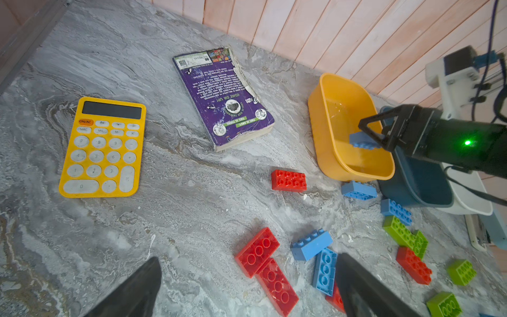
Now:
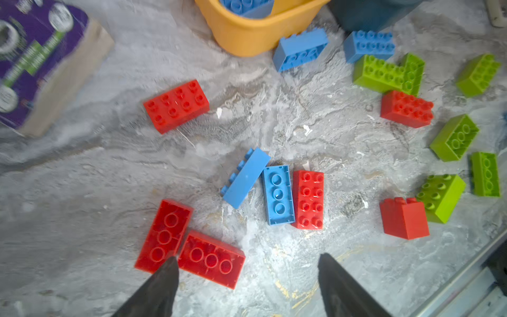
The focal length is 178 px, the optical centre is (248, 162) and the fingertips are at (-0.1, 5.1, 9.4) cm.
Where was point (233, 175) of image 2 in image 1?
[308, 238]
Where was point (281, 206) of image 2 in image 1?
[325, 279]
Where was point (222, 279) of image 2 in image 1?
[280, 305]
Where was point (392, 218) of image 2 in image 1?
out of view
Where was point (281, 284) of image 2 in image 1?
out of view
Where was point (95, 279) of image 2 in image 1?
[200, 251]
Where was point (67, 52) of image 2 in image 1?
[256, 128]
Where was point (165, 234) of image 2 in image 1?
[260, 249]
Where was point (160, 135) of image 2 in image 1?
[271, 189]
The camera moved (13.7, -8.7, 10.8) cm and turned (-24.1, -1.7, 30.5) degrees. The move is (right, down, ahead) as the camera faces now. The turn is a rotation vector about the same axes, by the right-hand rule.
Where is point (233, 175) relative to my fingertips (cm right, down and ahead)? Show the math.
In image 1: (308, 238)
Lens distortion: small
With the camera's turn undone = (308, 238) rotated by (24.1, 1.7, -30.5) degrees = (321, 123)
Parallax in x = 321 - 233 = 88 px
Pixels from centre = 321 - 248 = 73 px
Depth = (focal length * move right - pixels from centre * move ahead) / parallax = (178 * 13.7 - 73 * 10.8) / 88 = (2438.6 - 788.4) / 88 = 1650.2 / 88 = 18.8 cm
Right of the camera ~ -1.7 cm
Down from the camera ~ 1.2 cm
Offset = (right, down, depth) - fingertips = (-1.7, 1.2, 18.8) - (-0.1, 5.1, 9.4) = (-1.6, -3.9, 9.4) cm
Between the fingers? no
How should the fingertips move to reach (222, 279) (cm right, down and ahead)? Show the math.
In image 1: (280, 305)
Lens distortion: small
With the camera's turn undone = (280, 305) rotated by (24.1, 1.7, -30.5) degrees = (319, 183)
Parallax in x = 319 - 222 = 97 px
Pixels from centre = 319 - 248 = 71 px
Depth = (focal length * move right - pixels from centre * move ahead) / parallax = (178 * 13.7 - 71 * 10.8) / 97 = (2438.6 - 766.8) / 97 = 1671.8 / 97 = 17.2 cm
Right of the camera ~ -2.5 cm
Down from the camera ~ 10.5 cm
Offset = (right, down, depth) - fingertips = (-2.5, 10.5, 17.2) - (-0.1, 5.1, 9.4) = (-2.4, 5.4, 7.8) cm
Between the fingers? no
